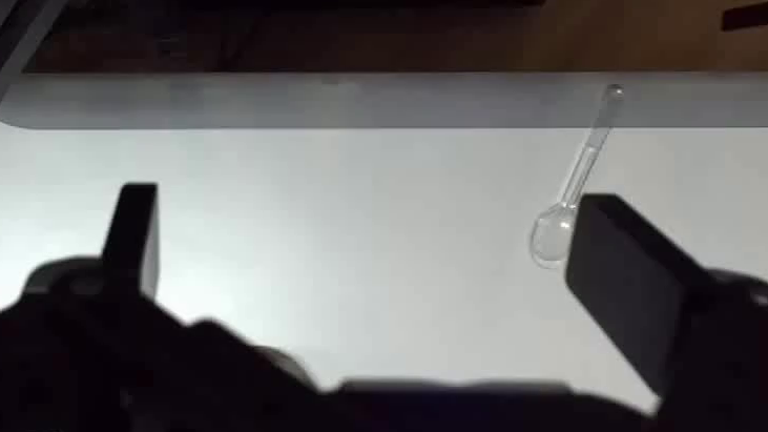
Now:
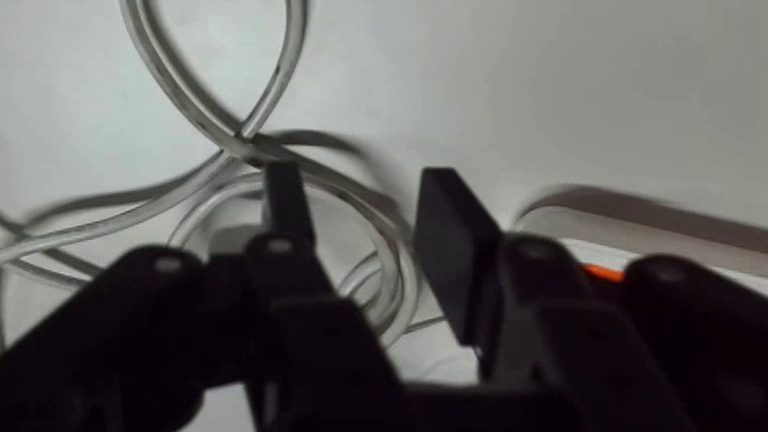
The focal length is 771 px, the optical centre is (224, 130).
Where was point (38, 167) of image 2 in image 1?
out of view
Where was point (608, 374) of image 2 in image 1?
on the gripper
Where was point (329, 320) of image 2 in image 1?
on the gripper
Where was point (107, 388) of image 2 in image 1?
on the gripper
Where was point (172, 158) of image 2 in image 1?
out of view
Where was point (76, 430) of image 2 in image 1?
on the gripper
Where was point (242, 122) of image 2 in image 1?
out of view
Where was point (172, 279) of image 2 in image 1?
on the gripper
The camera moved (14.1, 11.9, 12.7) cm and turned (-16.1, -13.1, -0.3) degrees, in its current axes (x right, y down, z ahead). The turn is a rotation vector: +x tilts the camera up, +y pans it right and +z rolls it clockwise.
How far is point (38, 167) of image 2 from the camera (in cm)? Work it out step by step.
Same point in image 1: out of view, so can't triangulate
Depth by eye ≈ 43.9 cm
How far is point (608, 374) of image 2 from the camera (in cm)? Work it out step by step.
Same point in image 1: it moves with the camera, so can't triangulate
Depth by eye ≈ 9.0 cm
